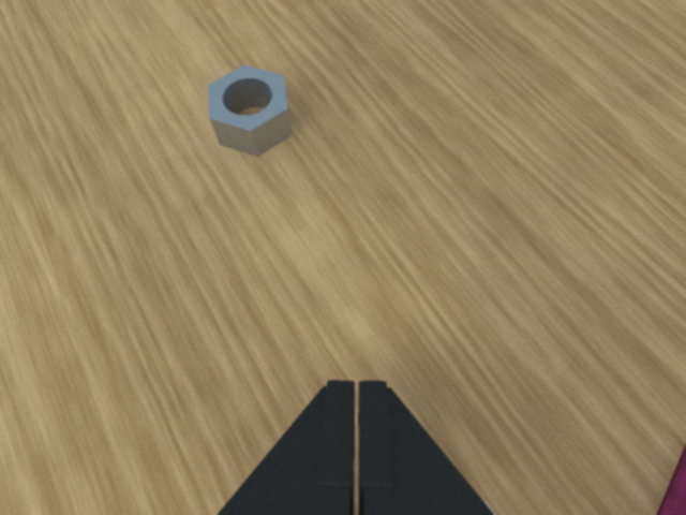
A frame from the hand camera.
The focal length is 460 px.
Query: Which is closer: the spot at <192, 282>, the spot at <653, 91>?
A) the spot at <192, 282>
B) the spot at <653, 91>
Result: A
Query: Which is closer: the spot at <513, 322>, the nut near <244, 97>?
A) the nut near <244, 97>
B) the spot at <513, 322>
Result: B
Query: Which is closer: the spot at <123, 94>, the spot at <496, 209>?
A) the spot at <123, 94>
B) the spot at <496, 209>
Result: B
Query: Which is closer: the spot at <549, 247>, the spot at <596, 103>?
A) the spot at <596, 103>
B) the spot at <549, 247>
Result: B
